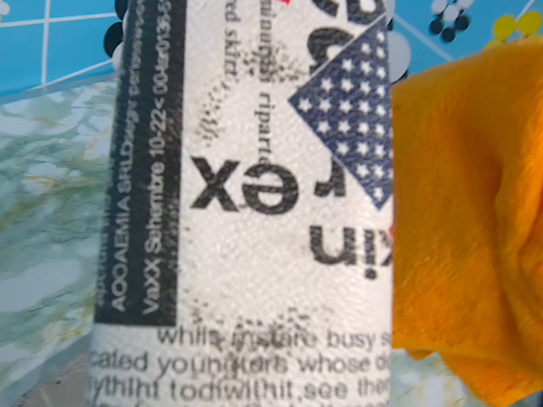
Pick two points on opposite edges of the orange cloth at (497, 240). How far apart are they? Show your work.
Physical size ≈ 13.9 cm
Edges: (471, 57), (520, 397)
Size in the image = √((520 - 471)² + (397 - 57)²) = 344 px
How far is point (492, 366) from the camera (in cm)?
17.4
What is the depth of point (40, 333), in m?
0.34
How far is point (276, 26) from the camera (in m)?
0.08
